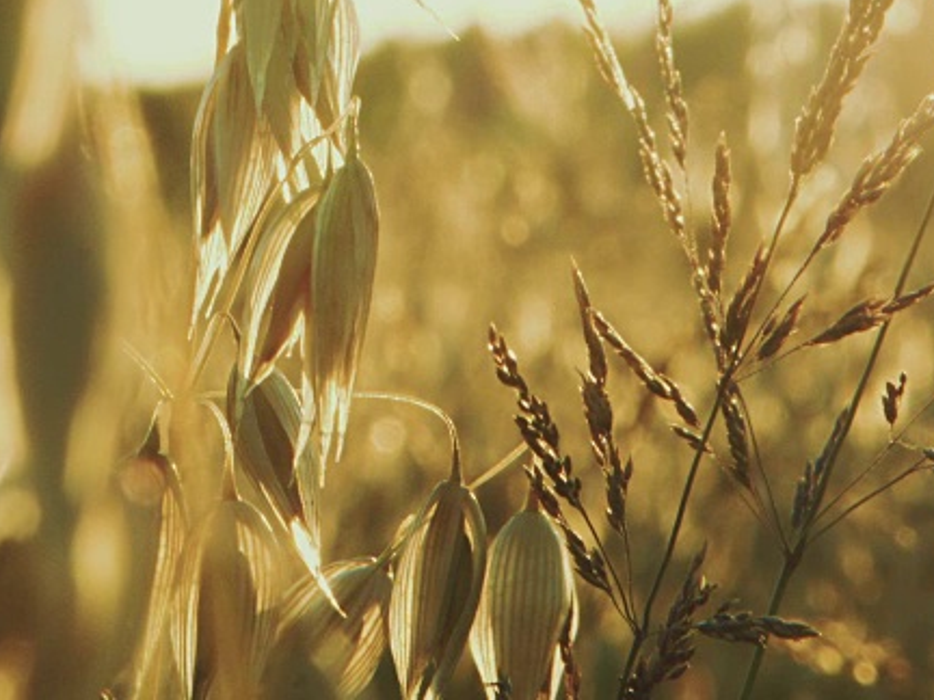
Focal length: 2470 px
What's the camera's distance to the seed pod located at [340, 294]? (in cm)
18.2 centimeters.
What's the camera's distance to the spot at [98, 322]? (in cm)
15.2 centimeters.
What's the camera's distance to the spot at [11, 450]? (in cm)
15.0 centimeters.
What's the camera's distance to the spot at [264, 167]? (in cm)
18.3 centimeters.
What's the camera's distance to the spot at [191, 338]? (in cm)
17.0 centimeters.
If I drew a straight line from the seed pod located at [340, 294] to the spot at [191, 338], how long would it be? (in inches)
Somewhere around 0.6 inches.
